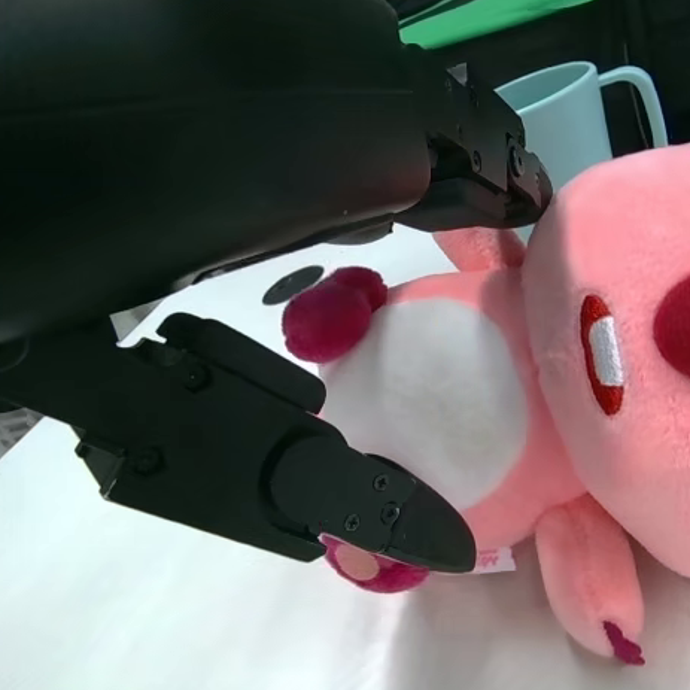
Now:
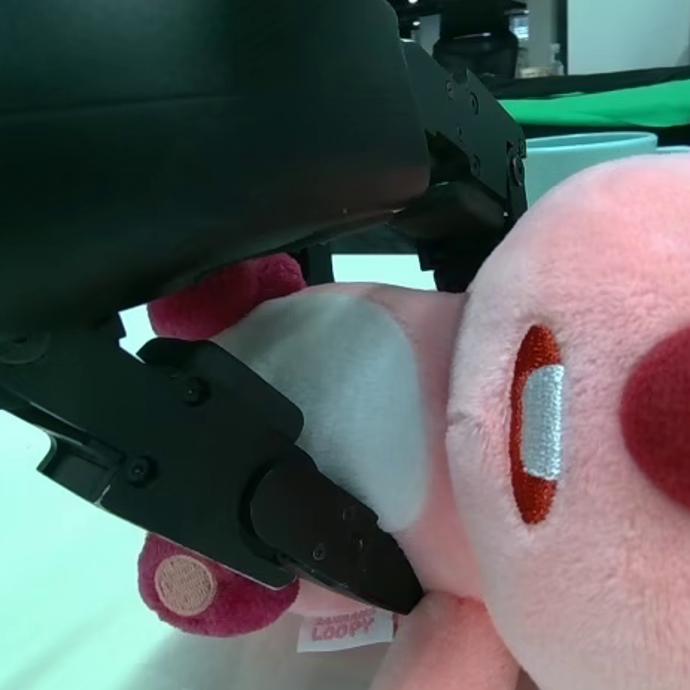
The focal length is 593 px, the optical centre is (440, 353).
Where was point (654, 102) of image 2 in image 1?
out of view
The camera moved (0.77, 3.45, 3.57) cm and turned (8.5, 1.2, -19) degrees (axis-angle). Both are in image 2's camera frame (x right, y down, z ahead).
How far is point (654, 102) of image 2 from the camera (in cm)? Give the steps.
Same point in image 1: out of view, so can't triangulate
Depth by eye ≈ 72.4 cm
